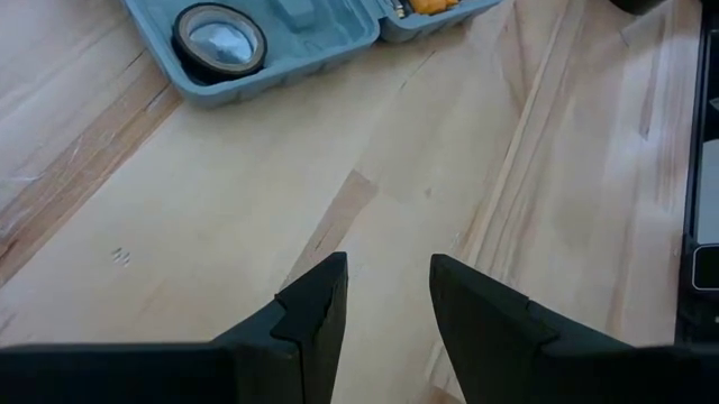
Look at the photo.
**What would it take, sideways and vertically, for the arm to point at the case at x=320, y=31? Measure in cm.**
Left: 3.4 cm, then up: 7.8 cm.

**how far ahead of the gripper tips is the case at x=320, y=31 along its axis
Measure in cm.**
About 13.1 cm.

